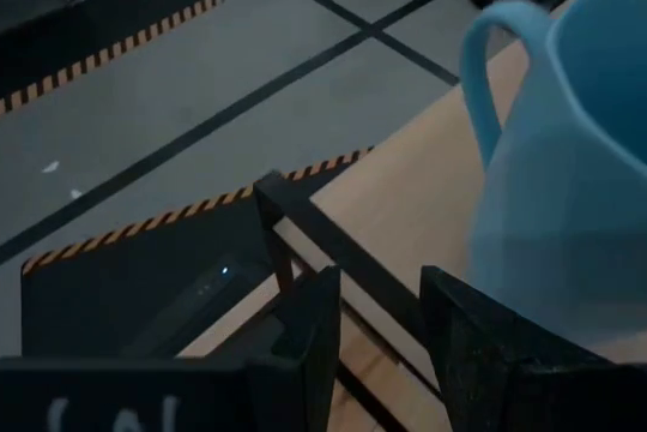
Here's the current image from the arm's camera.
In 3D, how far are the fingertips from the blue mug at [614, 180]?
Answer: The blue mug at [614, 180] is located 60 mm from the end effector's fingertips.
